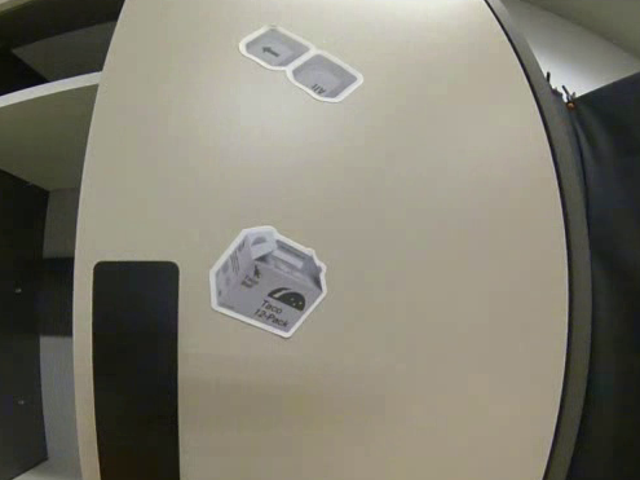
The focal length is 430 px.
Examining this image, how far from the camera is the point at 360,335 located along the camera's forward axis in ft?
0.538

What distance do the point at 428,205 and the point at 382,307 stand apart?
56 mm

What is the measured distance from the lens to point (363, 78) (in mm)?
191

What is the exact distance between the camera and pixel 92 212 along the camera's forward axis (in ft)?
0.523

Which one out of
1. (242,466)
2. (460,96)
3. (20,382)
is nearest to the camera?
(242,466)

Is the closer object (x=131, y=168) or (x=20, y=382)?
(x=131, y=168)

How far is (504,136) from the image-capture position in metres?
0.198

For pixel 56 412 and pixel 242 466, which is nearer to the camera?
pixel 242 466

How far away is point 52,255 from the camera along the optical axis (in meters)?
0.480

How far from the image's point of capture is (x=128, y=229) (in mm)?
160

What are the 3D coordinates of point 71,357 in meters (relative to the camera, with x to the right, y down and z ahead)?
(-0.330, 0.167, 0.457)

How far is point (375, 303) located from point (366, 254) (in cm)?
2.3

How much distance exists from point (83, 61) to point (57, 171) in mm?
176

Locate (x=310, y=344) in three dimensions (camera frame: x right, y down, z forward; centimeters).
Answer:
(-0.3, 4.7, 16.0)

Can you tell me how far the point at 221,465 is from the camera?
0.143 m

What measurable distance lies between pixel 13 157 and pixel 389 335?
17.15 inches

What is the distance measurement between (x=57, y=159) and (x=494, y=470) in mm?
505

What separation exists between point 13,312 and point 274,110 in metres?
0.441

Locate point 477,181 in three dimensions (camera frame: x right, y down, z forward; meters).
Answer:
(0.076, -0.034, 0.188)

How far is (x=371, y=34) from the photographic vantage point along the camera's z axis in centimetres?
20.0

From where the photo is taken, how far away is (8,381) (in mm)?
364

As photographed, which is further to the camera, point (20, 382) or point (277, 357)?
point (20, 382)

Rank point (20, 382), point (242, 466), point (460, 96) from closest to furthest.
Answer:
point (242, 466) → point (460, 96) → point (20, 382)
